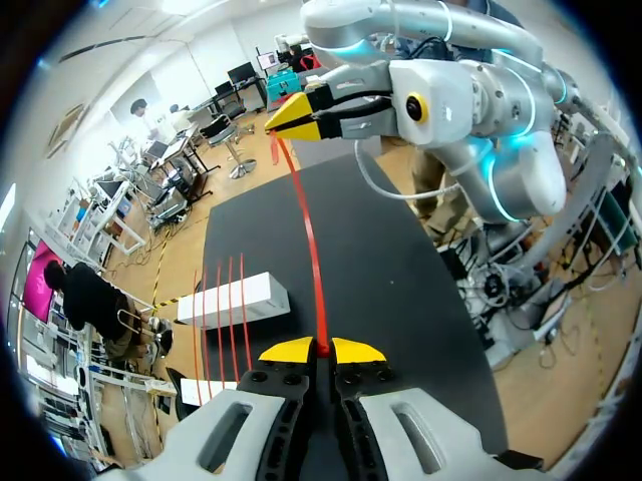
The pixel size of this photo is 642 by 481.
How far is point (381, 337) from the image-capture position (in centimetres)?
41.8

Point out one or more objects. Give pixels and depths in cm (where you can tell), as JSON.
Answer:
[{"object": "thin red tape", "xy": [312, 251]}, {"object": "white rectangular blocks", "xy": [234, 298], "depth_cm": 42.1}]

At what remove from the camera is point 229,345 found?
0.470 m

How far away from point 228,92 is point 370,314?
176.64 inches

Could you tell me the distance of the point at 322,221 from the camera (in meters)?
0.622

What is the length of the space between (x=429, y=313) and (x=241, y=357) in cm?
46.1

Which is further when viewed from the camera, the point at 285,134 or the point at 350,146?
the point at 350,146

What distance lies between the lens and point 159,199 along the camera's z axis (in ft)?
6.655

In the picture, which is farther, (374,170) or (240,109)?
(240,109)

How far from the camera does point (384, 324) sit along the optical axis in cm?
43.1

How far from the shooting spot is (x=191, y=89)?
3059 mm

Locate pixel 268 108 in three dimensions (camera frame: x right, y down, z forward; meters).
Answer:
(-0.457, -1.109, 1.385)

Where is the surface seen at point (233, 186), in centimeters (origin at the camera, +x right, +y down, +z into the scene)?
(-110.4, -72.8, 229.5)

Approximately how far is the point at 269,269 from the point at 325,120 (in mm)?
467

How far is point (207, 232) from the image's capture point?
2.370 ft

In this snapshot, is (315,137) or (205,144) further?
(205,144)

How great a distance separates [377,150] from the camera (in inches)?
73.50

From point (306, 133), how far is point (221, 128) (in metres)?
2.181
